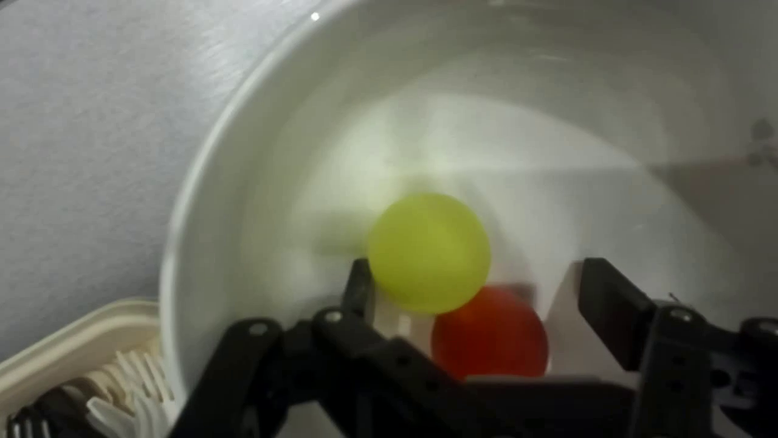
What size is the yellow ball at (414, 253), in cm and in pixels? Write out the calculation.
Physical span ~ 4.0 cm
Edges: (368, 253), (490, 253)
Span in pixels = 490 - 368 = 122 px
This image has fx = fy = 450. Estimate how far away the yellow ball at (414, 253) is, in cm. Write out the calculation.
Depth = focal length * physical span / span in pixels = 450 * 4.0 / 122 = 14.8 cm
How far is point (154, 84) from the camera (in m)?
0.161
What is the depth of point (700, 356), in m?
0.094
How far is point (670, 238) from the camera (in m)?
0.159
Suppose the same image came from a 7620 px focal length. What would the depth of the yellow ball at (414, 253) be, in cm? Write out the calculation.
Depth = focal length * physical span / span in pixels = 7620 * 4.0 / 122 = 249.8 cm
